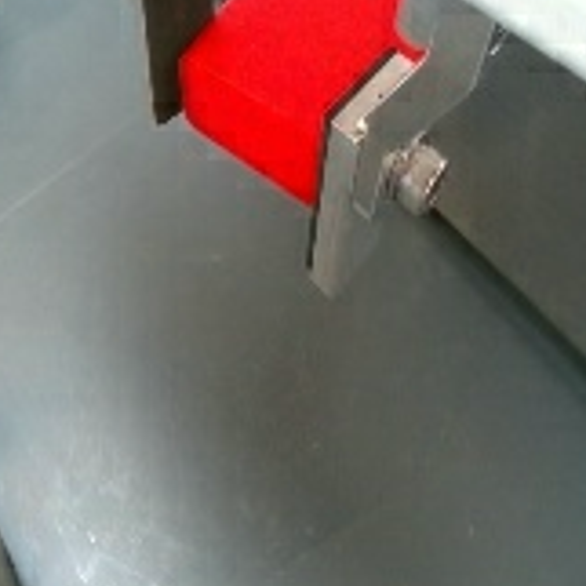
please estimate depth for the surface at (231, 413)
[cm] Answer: The surface at (231, 413) appears at a camera distance of 22.1cm.
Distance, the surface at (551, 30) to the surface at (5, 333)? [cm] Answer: The distance from the surface at (551, 30) to the surface at (5, 333) is 21.5cm.
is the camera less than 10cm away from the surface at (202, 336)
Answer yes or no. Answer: No.
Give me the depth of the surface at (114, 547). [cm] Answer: Measured from the camera, the surface at (114, 547) is 19.4cm away.
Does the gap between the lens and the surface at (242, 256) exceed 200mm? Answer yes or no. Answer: Yes.
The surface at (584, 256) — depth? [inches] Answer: In camera coordinates, the surface at (584, 256) has a depth of 9.5in.
